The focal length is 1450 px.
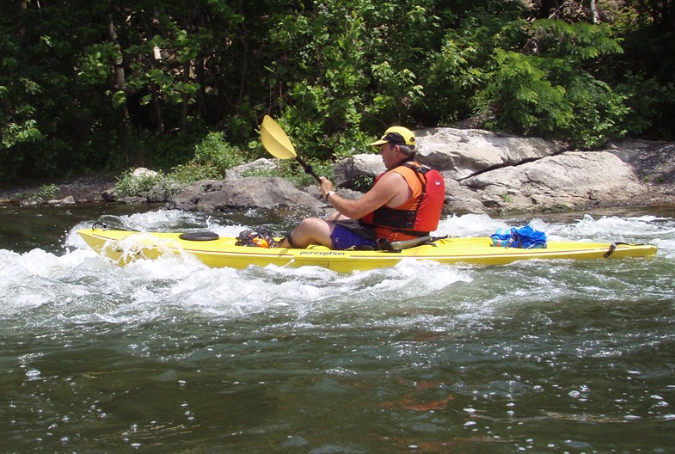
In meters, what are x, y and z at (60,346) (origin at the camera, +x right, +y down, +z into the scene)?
(-1.33, 0.58, 6.97)

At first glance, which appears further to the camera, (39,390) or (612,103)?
(612,103)

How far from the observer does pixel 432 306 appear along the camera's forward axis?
8.19 m

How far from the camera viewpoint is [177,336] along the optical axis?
7246mm

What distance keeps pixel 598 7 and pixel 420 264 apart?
1387 centimetres

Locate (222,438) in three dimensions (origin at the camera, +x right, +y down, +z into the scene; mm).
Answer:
(-399, 730, 5016)

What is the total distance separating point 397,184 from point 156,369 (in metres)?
3.28

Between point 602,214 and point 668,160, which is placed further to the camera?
point 668,160

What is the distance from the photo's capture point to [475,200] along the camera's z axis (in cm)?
1731

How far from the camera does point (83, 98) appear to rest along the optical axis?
2216 centimetres

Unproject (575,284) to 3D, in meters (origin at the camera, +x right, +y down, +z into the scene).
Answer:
(1.47, 0.35, 8.93)

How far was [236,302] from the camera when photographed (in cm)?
851

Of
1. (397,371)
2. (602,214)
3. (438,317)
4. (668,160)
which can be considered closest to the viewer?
(397,371)

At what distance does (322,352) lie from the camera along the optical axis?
21.8 ft

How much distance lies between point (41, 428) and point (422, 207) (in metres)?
4.81

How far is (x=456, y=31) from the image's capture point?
21.4 m

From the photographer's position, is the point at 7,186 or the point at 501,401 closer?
the point at 501,401

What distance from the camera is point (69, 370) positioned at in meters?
6.33

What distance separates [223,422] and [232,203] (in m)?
12.2

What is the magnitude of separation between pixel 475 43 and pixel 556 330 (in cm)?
1367

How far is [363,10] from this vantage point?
20797 mm

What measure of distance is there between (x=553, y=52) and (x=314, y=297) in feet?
38.7

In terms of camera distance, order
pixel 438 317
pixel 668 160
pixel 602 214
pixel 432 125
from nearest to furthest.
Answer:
1. pixel 438 317
2. pixel 602 214
3. pixel 668 160
4. pixel 432 125
